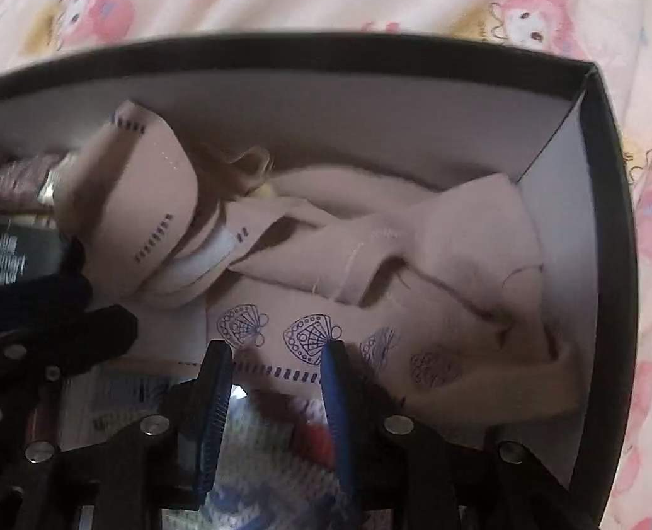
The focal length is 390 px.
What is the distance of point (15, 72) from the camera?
10.5 centimetres

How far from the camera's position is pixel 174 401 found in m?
0.088

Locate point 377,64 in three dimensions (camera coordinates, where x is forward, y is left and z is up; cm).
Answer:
(9.6, -1.5, 5.4)

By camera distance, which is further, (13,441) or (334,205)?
(334,205)

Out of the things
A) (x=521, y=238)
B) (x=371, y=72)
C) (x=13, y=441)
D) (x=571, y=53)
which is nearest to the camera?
(x=13, y=441)

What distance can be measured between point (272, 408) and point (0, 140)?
21.9 cm

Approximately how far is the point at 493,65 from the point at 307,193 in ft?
0.280

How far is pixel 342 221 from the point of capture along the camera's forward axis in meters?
0.135

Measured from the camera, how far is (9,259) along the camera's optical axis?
0.150 meters

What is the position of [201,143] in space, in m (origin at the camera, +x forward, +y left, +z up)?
(0.146, 0.050, 0.049)

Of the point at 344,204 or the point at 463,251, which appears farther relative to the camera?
the point at 344,204

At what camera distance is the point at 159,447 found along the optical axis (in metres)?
0.070

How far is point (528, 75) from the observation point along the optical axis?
88 mm

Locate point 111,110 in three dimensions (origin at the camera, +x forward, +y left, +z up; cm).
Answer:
(12.9, 8.4, 6.2)

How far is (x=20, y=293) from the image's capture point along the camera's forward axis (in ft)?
0.360

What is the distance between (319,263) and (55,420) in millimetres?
142

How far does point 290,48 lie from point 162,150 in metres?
0.062

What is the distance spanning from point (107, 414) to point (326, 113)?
5.81 inches

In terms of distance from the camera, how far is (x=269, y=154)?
0.149m

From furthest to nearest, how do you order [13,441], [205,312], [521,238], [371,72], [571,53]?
1. [571,53]
2. [205,312]
3. [521,238]
4. [371,72]
5. [13,441]

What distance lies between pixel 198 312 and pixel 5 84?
0.134 metres

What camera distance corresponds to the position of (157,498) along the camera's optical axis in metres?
0.063

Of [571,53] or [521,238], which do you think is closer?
[521,238]
